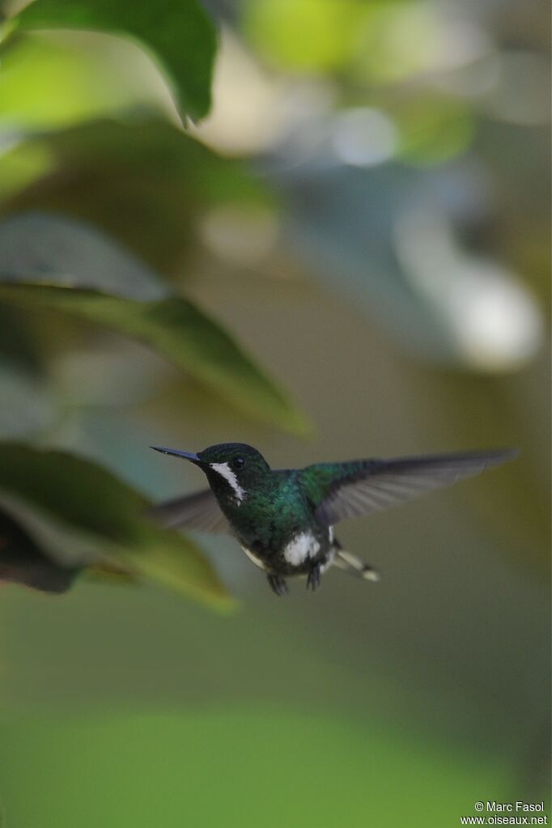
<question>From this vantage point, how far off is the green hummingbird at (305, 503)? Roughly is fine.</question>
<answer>33 cm</answer>
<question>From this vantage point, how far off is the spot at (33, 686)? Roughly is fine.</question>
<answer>47 cm</answer>
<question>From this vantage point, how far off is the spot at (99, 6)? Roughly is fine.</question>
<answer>30 cm</answer>
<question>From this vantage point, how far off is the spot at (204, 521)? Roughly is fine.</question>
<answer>34 cm</answer>
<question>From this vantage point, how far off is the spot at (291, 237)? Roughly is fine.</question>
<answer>49 cm</answer>
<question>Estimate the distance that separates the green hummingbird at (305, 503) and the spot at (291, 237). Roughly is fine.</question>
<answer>17 cm</answer>
